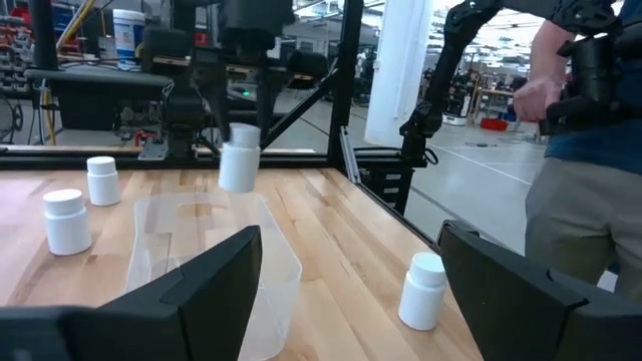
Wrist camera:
The bottle cap at (426, 266) sits two hundred millimetres from the gripper's fingertips.
